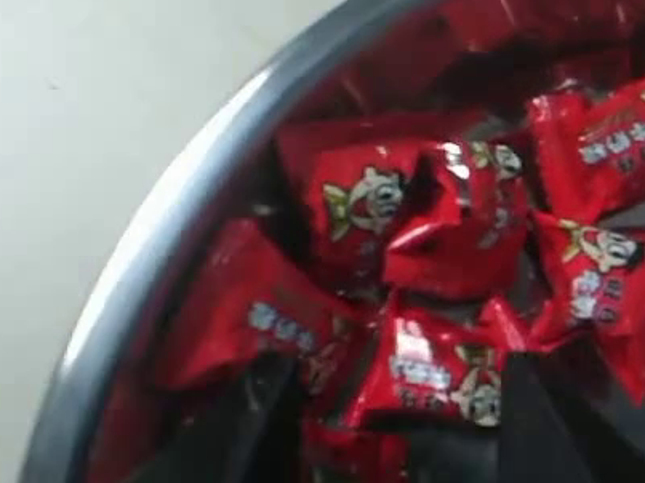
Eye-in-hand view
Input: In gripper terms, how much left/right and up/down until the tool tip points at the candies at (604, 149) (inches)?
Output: Move 1.5 inches to the right and 1.1 inches up.
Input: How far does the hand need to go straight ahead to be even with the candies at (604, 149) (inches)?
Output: Close to 1.8 inches.
